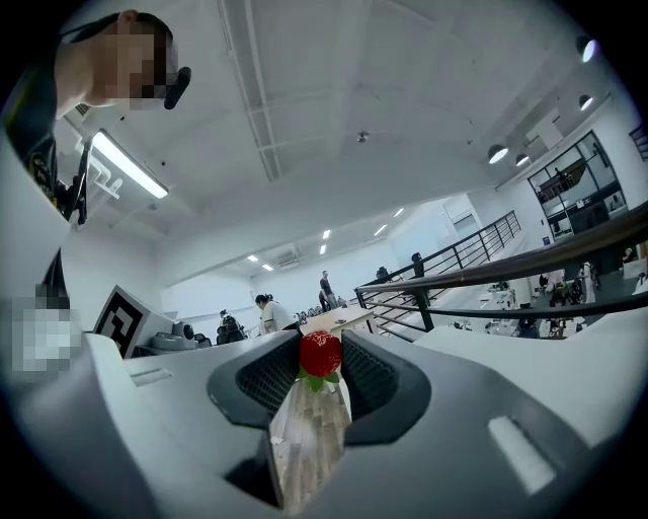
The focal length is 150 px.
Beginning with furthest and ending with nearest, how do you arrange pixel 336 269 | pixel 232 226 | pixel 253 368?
pixel 336 269 > pixel 232 226 > pixel 253 368

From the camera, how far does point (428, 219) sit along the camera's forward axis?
5165 mm

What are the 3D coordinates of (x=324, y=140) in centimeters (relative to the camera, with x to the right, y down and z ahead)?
(2.3, -209.9, 235.9)

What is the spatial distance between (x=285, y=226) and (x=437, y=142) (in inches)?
175.37

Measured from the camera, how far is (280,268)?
5.930 meters

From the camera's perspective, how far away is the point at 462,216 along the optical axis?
4112mm

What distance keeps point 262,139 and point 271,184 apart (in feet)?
2.823

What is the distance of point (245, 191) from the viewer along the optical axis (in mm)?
2573

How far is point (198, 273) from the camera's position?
2.363 metres

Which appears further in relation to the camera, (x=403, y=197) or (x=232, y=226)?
(x=403, y=197)

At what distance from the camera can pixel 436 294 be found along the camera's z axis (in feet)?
9.242

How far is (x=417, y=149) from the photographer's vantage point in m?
3.052

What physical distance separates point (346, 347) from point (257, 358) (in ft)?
0.181

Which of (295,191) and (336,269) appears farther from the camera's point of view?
(336,269)

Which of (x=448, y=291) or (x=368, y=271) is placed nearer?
(x=448, y=291)

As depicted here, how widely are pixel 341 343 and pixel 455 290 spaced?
388.4 centimetres

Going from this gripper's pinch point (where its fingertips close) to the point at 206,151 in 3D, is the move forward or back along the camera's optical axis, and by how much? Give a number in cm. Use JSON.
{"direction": "forward", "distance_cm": 150.8}

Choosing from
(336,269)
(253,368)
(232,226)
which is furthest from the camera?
(336,269)

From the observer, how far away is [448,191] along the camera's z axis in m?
3.127

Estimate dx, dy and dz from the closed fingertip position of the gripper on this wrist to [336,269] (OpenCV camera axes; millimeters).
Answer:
(541, 418, 5941)

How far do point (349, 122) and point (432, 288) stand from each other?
2.759 m

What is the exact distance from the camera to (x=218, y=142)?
5.232 ft

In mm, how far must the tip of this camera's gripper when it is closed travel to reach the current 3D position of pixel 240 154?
2796

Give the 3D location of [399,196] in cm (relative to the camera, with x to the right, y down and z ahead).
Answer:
(160.6, -129.0, 290.9)

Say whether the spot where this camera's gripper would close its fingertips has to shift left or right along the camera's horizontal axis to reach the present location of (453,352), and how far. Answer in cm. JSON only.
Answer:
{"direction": "right", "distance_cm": 51.6}

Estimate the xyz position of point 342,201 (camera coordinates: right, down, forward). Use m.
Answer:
(0.366, -1.054, 2.765)

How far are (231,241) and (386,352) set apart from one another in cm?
291.8
